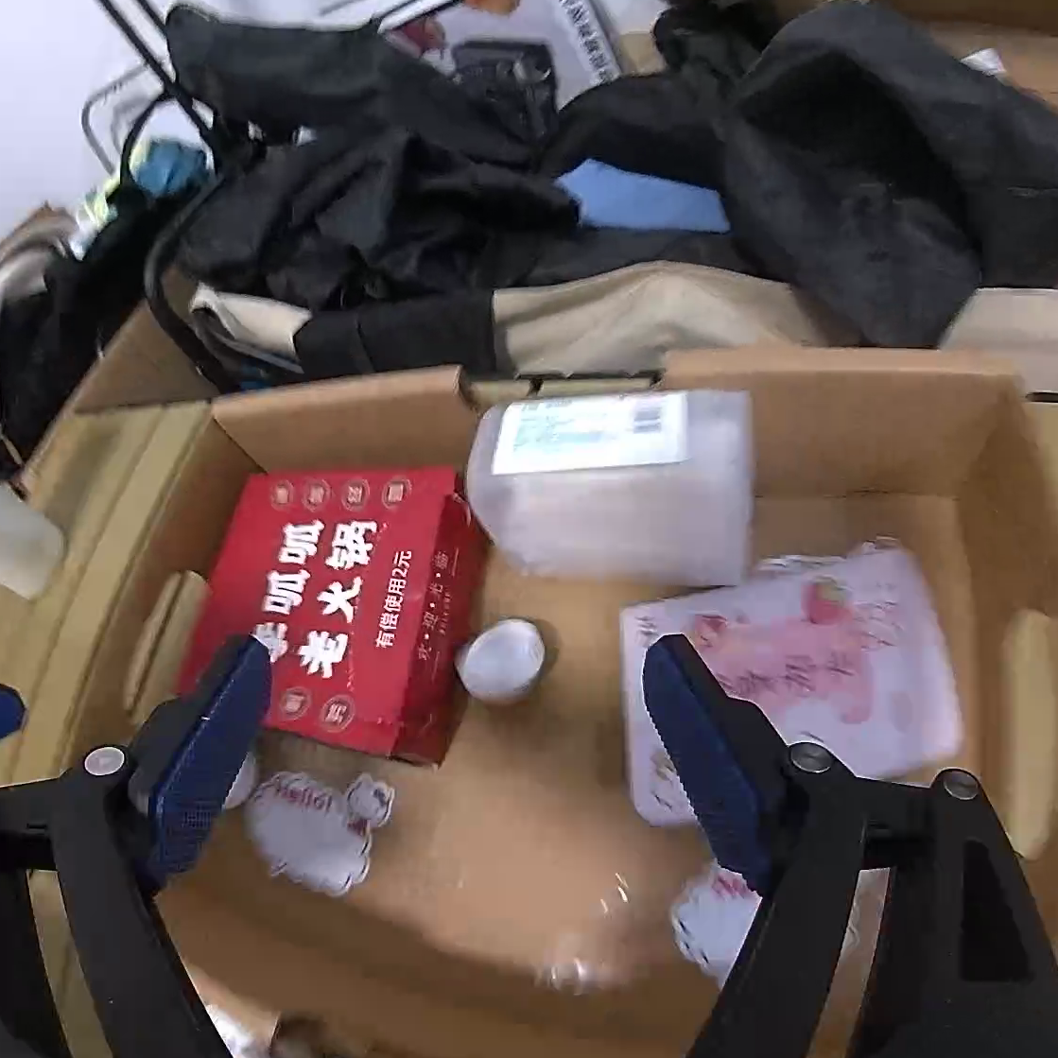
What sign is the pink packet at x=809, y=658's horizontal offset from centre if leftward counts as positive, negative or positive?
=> Negative.
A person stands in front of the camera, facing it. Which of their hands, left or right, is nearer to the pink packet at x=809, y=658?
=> Left.
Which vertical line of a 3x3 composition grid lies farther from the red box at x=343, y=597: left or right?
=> Right.
